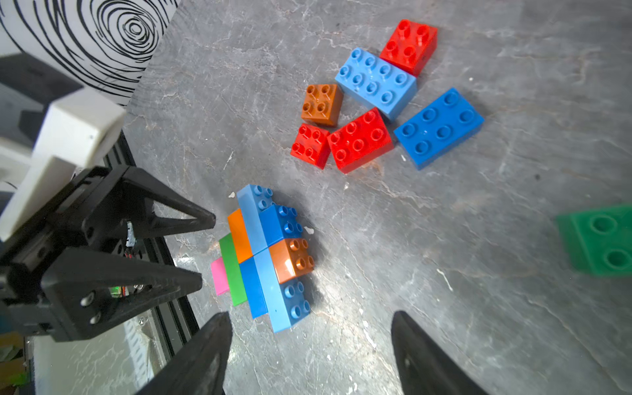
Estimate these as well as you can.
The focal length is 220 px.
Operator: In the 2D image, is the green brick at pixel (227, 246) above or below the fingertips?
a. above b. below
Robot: a.
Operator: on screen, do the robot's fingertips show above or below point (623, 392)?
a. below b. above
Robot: b.
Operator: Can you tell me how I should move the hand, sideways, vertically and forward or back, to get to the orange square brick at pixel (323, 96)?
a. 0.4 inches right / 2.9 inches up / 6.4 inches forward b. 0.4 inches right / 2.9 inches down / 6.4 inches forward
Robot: a.
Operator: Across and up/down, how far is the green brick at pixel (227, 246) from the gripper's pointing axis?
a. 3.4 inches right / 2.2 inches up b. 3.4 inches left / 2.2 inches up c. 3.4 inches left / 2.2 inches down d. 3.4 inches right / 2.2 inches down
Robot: c.
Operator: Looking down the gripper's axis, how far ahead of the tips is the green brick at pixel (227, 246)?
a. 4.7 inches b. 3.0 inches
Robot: a.
